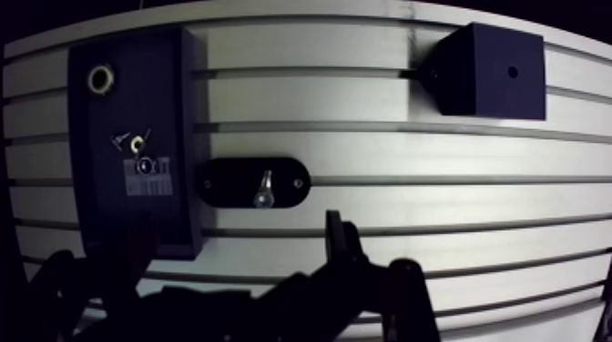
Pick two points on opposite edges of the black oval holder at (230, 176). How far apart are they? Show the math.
Real span ≈ 10.4 cm
Opposite edges: (196, 182), (311, 182)
Apparent span = 311 − 196 = 115 px
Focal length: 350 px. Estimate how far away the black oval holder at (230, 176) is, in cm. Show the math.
Depth = focal length × real span ÷ apparent span = 350 × 10.4 ÷ 115 = 31.7 cm
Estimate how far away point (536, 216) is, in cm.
32.6
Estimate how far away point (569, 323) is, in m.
0.342
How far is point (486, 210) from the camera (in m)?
0.325
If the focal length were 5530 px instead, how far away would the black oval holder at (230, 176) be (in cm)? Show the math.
Depth = focal length × real span ÷ apparent span = 5530 × 10.4 ÷ 115 = 500.1 cm
